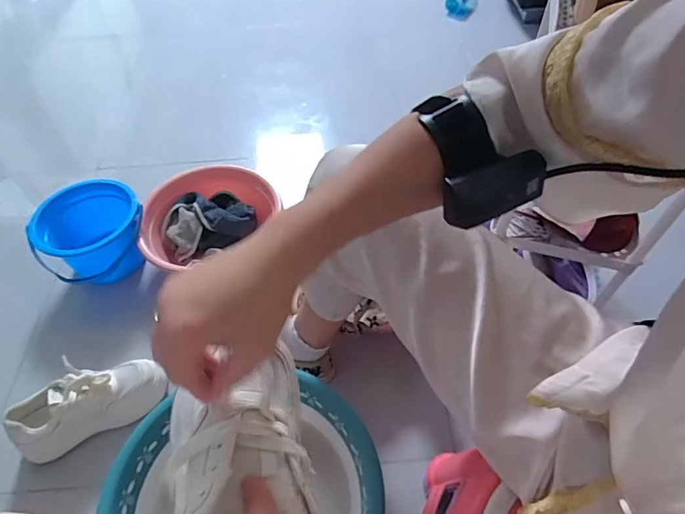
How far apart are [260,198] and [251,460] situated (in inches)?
32.24

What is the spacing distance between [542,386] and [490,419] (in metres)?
0.07

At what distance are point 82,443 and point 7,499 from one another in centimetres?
13.0

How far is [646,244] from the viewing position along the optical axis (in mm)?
590

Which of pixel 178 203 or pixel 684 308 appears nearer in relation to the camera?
pixel 684 308

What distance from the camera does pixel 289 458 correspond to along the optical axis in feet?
1.02

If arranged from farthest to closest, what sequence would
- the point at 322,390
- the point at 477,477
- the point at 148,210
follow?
1. the point at 148,210
2. the point at 322,390
3. the point at 477,477

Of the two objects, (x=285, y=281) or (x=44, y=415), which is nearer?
(x=285, y=281)

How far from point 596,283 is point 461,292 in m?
0.52

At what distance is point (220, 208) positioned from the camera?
1025 millimetres

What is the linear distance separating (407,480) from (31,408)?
2.044 ft

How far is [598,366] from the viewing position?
38.1 centimetres

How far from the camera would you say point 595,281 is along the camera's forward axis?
830 millimetres

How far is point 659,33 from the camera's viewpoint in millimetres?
235

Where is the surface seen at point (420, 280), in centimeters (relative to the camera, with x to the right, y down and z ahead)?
(7.9, 2.4, 46.4)

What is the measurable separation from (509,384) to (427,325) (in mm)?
96

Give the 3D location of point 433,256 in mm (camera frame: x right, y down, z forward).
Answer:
(90, -1, 450)

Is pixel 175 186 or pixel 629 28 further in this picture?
pixel 175 186

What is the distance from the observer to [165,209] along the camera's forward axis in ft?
3.39

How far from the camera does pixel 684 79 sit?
0.22 m

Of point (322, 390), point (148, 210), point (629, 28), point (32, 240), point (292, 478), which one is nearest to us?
point (629, 28)

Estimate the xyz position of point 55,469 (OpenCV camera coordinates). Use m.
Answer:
(-0.479, 0.354, 0.753)

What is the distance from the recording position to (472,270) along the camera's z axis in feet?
1.45
